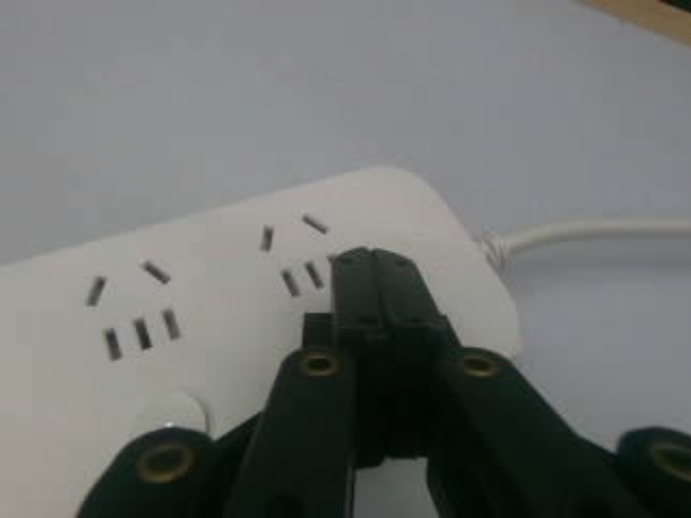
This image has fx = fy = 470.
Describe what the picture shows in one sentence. A black gripper with closed jaws is held over a white power strip with a white cable on a pale surface.
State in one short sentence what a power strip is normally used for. It is used to plug several electrical devices into one outlet.
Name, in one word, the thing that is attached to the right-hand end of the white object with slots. Cable
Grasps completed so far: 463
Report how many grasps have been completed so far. 463 grasps
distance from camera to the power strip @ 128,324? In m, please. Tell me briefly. Maybe 0.104 metres.
